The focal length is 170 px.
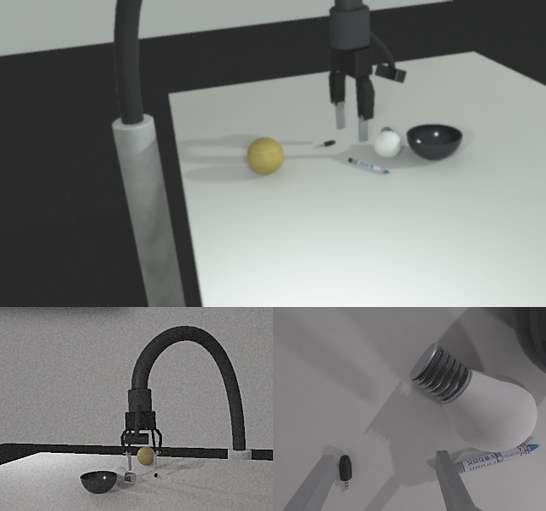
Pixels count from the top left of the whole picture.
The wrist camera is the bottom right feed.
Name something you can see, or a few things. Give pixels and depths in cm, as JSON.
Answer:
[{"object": "plug", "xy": [345, 470], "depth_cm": 14.0}, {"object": "pen", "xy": [494, 457], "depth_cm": 14.6}, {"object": "bulb", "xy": [477, 401], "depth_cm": 8.8}]

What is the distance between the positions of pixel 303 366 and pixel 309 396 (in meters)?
0.022

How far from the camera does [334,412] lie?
13.1 cm

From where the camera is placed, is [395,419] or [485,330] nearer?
[485,330]

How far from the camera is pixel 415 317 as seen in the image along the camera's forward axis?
10.9 cm

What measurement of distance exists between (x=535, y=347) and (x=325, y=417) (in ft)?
0.458

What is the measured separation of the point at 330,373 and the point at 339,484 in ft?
0.343

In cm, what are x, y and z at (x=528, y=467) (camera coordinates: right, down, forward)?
(11.5, 5.7, 16.3)

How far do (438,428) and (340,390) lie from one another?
83 mm

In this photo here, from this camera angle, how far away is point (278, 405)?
126 millimetres

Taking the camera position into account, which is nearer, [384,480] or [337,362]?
[337,362]

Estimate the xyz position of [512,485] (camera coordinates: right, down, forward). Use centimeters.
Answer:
(10.4, 7.8, 17.1)

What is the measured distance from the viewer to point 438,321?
110 mm

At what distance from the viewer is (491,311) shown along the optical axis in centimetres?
10.9

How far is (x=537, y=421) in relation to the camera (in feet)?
0.470

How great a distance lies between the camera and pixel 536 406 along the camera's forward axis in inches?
5.42

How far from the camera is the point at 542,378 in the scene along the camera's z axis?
12.9 centimetres

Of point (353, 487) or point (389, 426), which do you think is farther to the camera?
point (353, 487)
